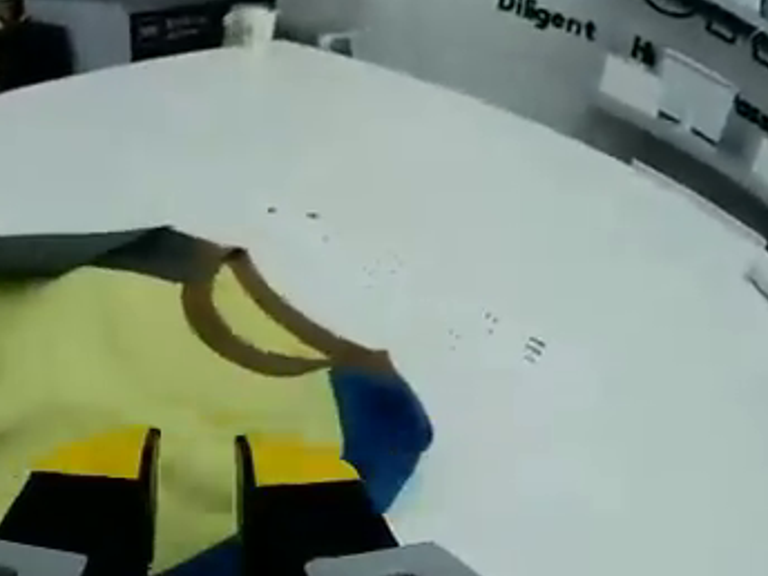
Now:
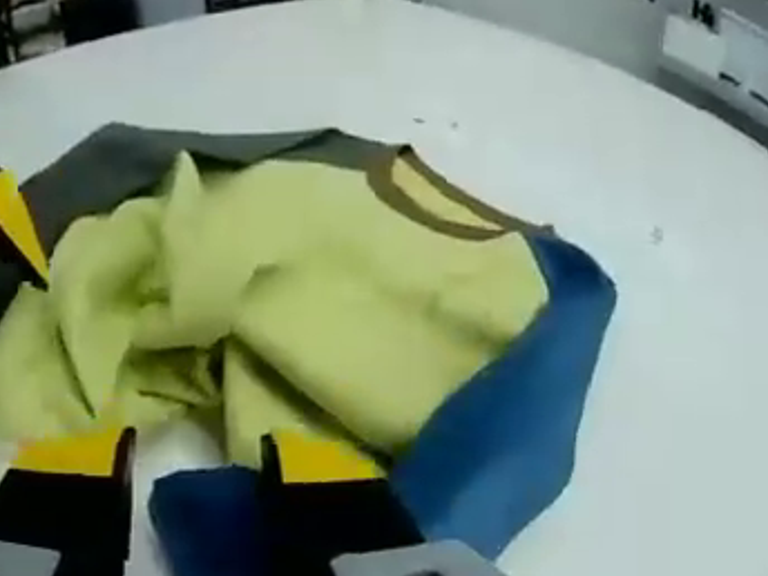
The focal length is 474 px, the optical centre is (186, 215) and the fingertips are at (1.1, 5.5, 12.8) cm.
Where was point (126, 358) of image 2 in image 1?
out of view
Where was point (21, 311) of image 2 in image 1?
out of view
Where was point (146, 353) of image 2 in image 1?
out of view
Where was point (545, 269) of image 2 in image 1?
[346, 415]
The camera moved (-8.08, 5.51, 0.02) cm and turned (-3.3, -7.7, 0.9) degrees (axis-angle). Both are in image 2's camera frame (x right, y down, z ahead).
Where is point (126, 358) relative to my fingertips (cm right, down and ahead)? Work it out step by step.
In image 1: out of view, so can't triangulate
Depth by eye ≈ 17.0 cm
Right of the camera ≈ -2.3 cm
Down from the camera ≈ 5.3 cm
From the fingertips = (right, down, depth) − fingertips = (-2.3, 5.3, 17.0) − (1.1, 5.5, 12.8) = (-3.4, -0.2, 4.2) cm
Would the fingertips close on that exact spot? no
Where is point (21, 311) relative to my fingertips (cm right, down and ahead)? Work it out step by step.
In image 1: out of view, so can't triangulate
Depth by eye ≈ 20.2 cm
Right of the camera ≈ -7.5 cm
Down from the camera ≈ 4.4 cm
From the fingertips = (right, down, depth) − fingertips = (-7.5, 4.4, 20.2) − (1.1, 5.5, 12.8) = (-8.6, -1.1, 7.4) cm
Would the fingertips close on that exact spot? no
